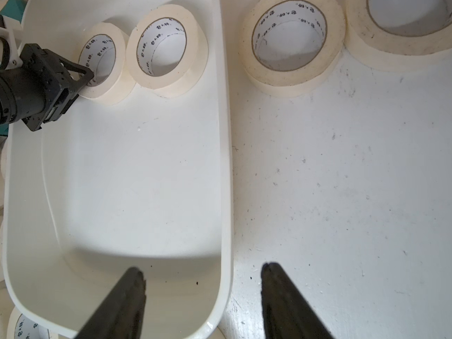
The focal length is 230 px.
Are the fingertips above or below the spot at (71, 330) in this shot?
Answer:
above
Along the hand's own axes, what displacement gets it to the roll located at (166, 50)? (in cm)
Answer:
left by 5.0 cm, up by 5.1 cm, forward by 32.8 cm
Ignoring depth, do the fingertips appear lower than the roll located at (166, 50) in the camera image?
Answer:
yes
